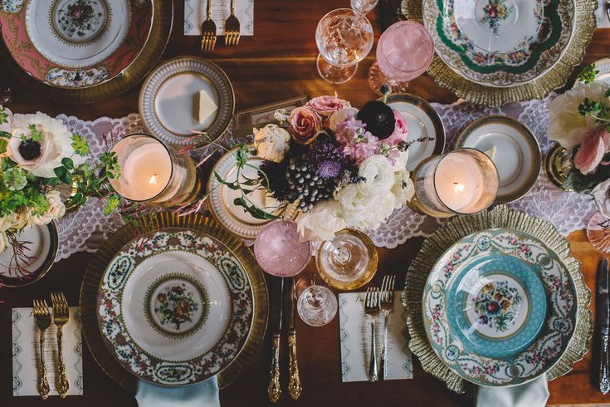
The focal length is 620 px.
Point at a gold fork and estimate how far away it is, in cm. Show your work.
Position in the image: (60, 324)
Opposite edges: (59, 292), (62, 398)
Span in pixels = sqrt((62 - 59)^2 + (398 - 292)^2) = 106 px
True span ≈ 18.4 cm
Depth = focal length * true span / span in pixels = 620 * 18.4 / 106 = 107.6 cm
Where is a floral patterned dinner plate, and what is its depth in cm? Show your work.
Position in the image: (175, 306)
Opposite edges: (139, 376), (212, 237)
Span in pixels = sqrt((212 - 139)^2 + (376 - 237)^2) = 157 px
True span ≈ 27.3 cm
Depth = focal length * true span / span in pixels = 620 * 27.3 / 157 = 107.8 cm
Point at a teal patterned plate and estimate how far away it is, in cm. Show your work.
Position in the image: (500, 307)
Opposite edges: (493, 385), (505, 229)
Span in pixels = sqrt((505 - 493)^2 + (385 - 229)^2) = 156 px
True span ≈ 27.6 cm
Depth = focal length * true span / span in pixels = 620 * 27.6 / 156 = 109.7 cm
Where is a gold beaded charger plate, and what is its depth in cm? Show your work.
Position in the image: (462, 232)
Opposite edges: (404, 290), (585, 285)
Span in pixels = sqrt((585 - 404)^2 + (290 - 285)^2) = 181 px
True span ≈ 32.0 cm
Depth = focal length * true span / span in pixels = 620 * 32.0 / 181 = 109.6 cm
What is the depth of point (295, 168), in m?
0.815
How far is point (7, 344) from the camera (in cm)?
109.4
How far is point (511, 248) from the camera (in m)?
1.093
